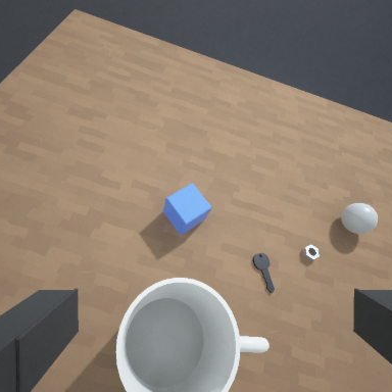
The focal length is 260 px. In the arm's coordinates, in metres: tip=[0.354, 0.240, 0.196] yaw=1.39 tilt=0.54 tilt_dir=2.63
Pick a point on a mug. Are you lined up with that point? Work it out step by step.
Mug: at (181, 340)
Where the gripper would land: (167, 324)
Error right in the picture: about 0.014 m
Error up in the picture: about -0.014 m
Picture right, in the arm's axes = (cos(yaw), sin(yaw)) = (cos(1.39), sin(1.39)) = (0.180, 0.984)
Picture up, in the arm's axes = (-sin(yaw), cos(yaw)) = (-0.984, 0.180)
Move = error right * picture right + error up * picture up = 0.014 * (0.180, 0.984) + (-0.014) * (-0.984, 0.180) = (0.016, 0.011) m
New position = tip + move = (0.354, 0.240) + (0.016, 0.011) = (0.370, 0.251) m
Distance to move = sqrt(0.016^2 + 0.011^2) = 0.019 m
Lined up (within 0.02 m)? 0.019 < 0.02, so yes
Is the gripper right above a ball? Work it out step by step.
Ball: at (359, 218)
Where the gripper would land: (167, 324)
Error right in the picture: about 0.230 m
Error up in the picture: about 0.117 m
Picture right, in the arm's axes = (cos(yaw), sin(yaw)) = (cos(1.39), sin(1.39)) = (0.180, 0.984)
Picture up, in the arm's axes = (-sin(yaw), cos(yaw)) = (-0.984, 0.180)
Move = error right * picture right + error up * picture up = 0.230 * (0.180, 0.984) + 0.117 * (-0.984, 0.180) = (-0.074, 0.247) m
New position = tip + move = (0.354, 0.240) + (-0.074, 0.247) = (0.280, 0.487) m
Distance to move = sqrt((-0.074)^2 + 0.247^2) = 0.258 m
Lined up (within 0.02 m)? 0.258 >= 0.02, so no
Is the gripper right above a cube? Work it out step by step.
Cube: at (186, 208)
Where the gripper would land: (167, 324)
Error right in the picture: about 0.012 m
Error up in the picture: about 0.110 m
Picture right, in the arm's axes = (cos(yaw), sin(yaw)) = (cos(1.39), sin(1.39)) = (0.180, 0.984)
Picture up, in the arm's axes = (-sin(yaw), cos(yaw)) = (-0.984, 0.180)
Move = error right * picture right + error up * picture up = 0.012 * (0.180, 0.984) + 0.110 * (-0.984, 0.180) = (-0.106, 0.032) m
New position = tip + move = (0.354, 0.240) + (-0.106, 0.032) = (0.248, 0.272) m
Distance to move = sqrt((-0.106)^2 + 0.032^2) = 0.111 m
Lined up (within 0.02 m)? 0.111 >= 0.02, so no
